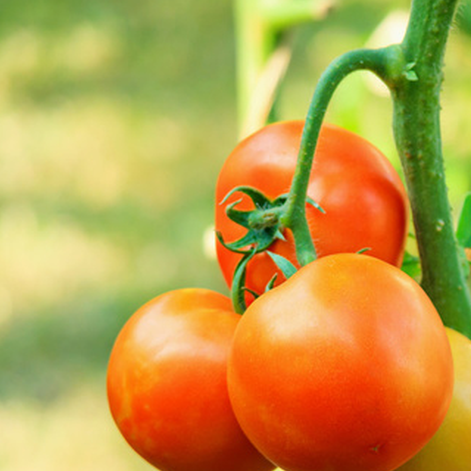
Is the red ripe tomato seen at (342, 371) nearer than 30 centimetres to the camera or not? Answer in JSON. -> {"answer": false}
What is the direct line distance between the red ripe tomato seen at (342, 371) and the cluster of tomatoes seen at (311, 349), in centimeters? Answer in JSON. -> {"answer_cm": 1.1}
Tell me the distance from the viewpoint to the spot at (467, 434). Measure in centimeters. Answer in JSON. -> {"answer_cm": 43.4}
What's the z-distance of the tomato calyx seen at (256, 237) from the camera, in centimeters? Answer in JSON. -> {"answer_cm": 42.2}
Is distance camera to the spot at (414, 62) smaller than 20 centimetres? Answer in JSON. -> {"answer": false}
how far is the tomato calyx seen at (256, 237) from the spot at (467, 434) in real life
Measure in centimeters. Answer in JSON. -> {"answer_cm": 8.6}
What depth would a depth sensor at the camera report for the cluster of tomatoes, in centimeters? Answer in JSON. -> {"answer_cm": 40.0}
